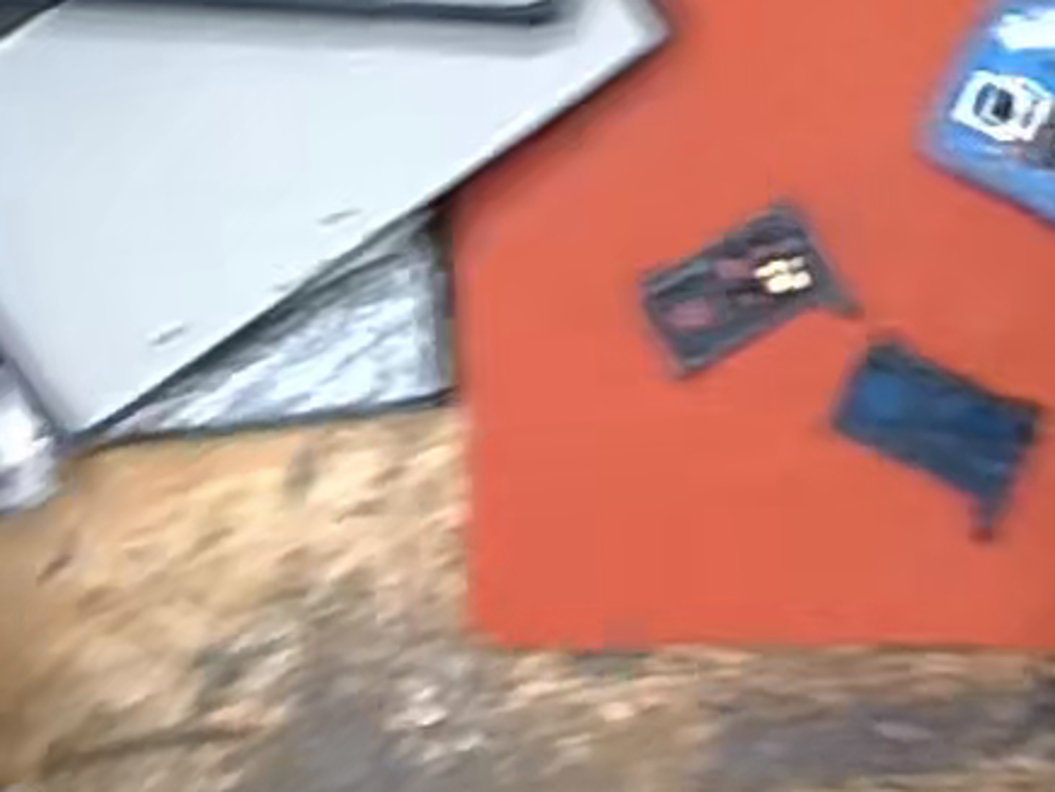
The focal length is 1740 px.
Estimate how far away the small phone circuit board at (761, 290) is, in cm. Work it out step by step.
Endpoints: (656, 339), (825, 255)
Real span ≈ 4.5 cm
Span in pixels = √((825 − 656)² + (339 − 255)²) = 189 px
Depth = focal length × real span ÷ span in pixels = 1740 × 4.5 ÷ 189 = 41.4 cm
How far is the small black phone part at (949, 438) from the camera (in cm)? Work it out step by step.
Endpoints: (839, 391), (1021, 476)
Real span ≈ 4.7 cm
Span in pixels = √((1021 − 839)² + (476 − 391)²) = 201 px
Depth = focal length × real span ÷ span in pixels = 1740 × 4.7 ÷ 201 = 40.7 cm
